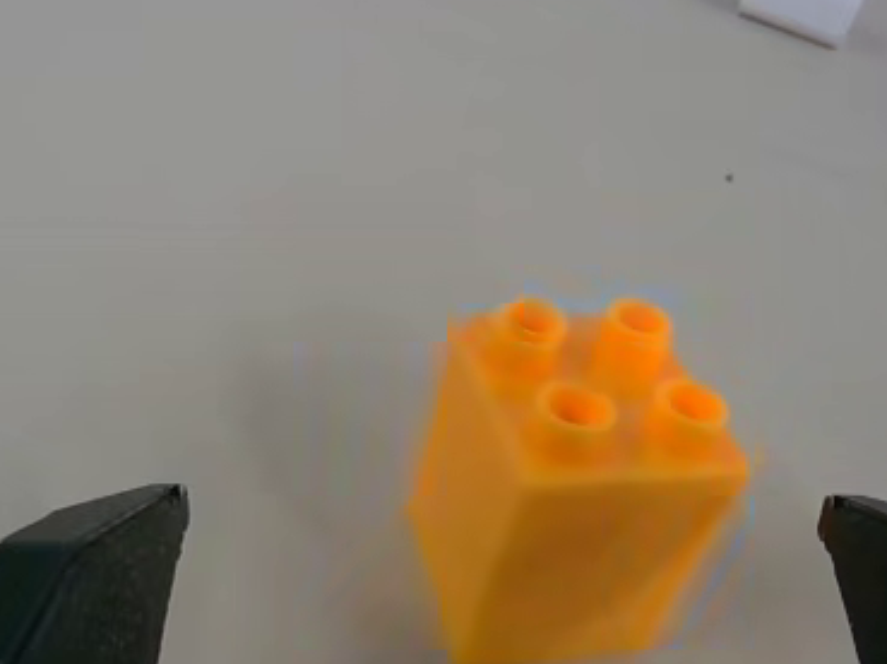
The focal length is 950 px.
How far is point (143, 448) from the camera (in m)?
0.140
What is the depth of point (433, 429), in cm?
13.7
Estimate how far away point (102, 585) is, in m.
0.077
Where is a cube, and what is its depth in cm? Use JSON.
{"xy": [580, 484], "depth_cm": 11.0}
